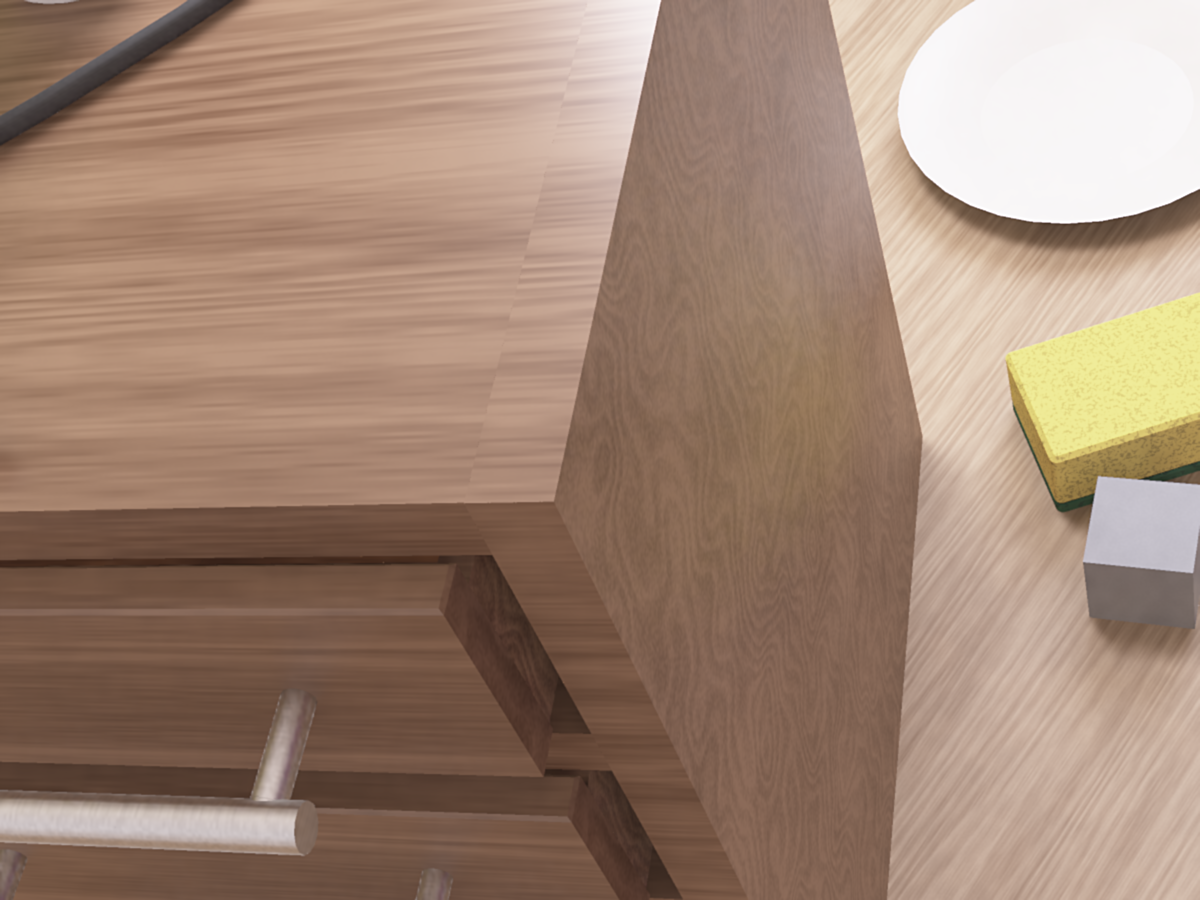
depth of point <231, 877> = 50 centimeters
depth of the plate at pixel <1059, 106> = 90 centimeters
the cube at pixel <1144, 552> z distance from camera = 70 centimeters
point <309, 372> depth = 38 centimeters
